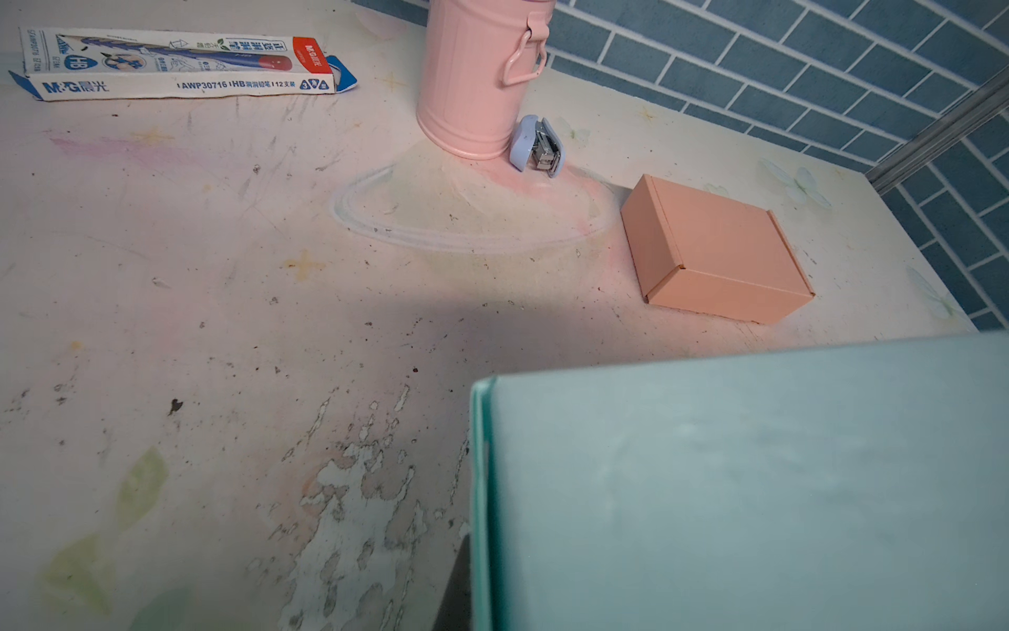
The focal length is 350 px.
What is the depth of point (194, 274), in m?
0.210
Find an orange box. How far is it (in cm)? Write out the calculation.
Position in the image: (716, 264)
Edges: (626, 232), (809, 285)
Size in pixels = √((809 - 626)² + (285 - 232)²) = 191 px
Physical size ≈ 16.9 cm
Depth = focal length × physical size / size in pixels = 350 × 16.9 / 191 = 31.0 cm
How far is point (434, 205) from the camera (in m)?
0.288
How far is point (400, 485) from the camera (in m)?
0.193
